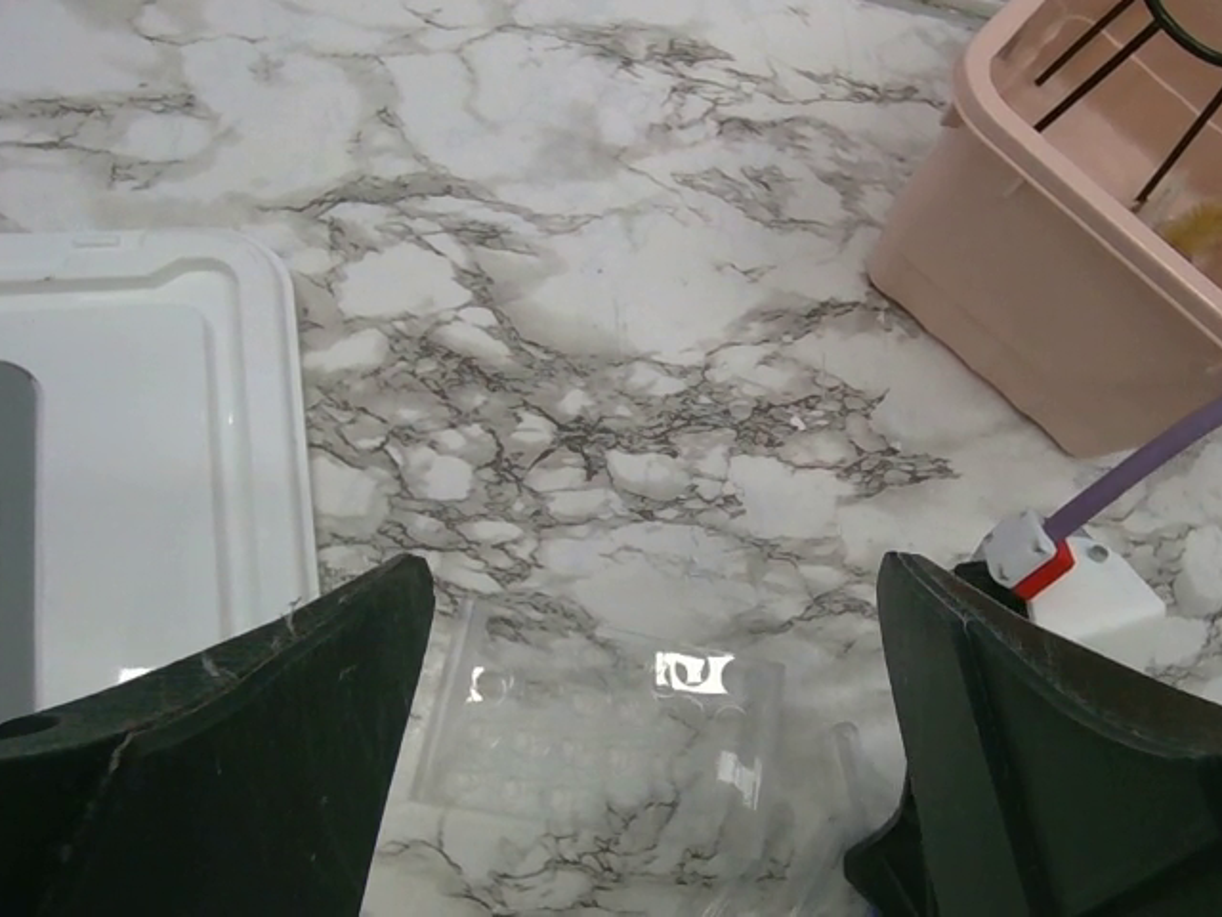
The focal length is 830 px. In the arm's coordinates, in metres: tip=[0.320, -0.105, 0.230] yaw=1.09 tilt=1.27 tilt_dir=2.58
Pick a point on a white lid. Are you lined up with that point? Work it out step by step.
White lid: at (98, 526)
Spot straight below the gripper: (534, 703)
Gap right in the picture ≈ -0.167 m
Gap up in the picture ≈ 0.056 m
Picture right, in the arm's axes = (cos(yaw), sin(yaw)) = (cos(1.09), sin(1.09)) = (0.462, 0.887)
Picture up, in the arm's axes = (-sin(yaw), cos(yaw)) = (-0.887, 0.462)
Move = gap right · picture right + gap up · picture up = -0.167 · (0.462, 0.887) + 0.056 · (-0.887, 0.462) = (-0.127, -0.122) m
Target = tip + move = (0.320, -0.105) + (-0.127, -0.122) = (0.193, -0.227) m
Length of the move = √((-0.127)² + (-0.122)²) = 0.176 m
Lined up (within 0.02 m)? 0.176 ≥ 0.02, so no
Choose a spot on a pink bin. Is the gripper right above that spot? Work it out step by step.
Pink bin: at (1110, 335)
Spot straight below the gripper: (534, 703)
Gap right in the picture ≈ 0.232 m
Gap up in the picture ≈ 0.154 m
Picture right, in the arm's axes = (cos(yaw), sin(yaw)) = (cos(1.09), sin(1.09)) = (0.462, 0.887)
Picture up, in the arm's axes = (-sin(yaw), cos(yaw)) = (-0.887, 0.462)
Move = gap right · picture right + gap up · picture up = 0.232 · (0.462, 0.887) + 0.154 · (-0.887, 0.462) = (-0.029, 0.277) m
Target = tip + move = (0.320, -0.105) + (-0.029, 0.277) = (0.291, 0.172) m
Length of the move = √((-0.029)² + 0.277²) = 0.279 m
Lined up (within 0.02 m)? 0.279 ≥ 0.02, so no
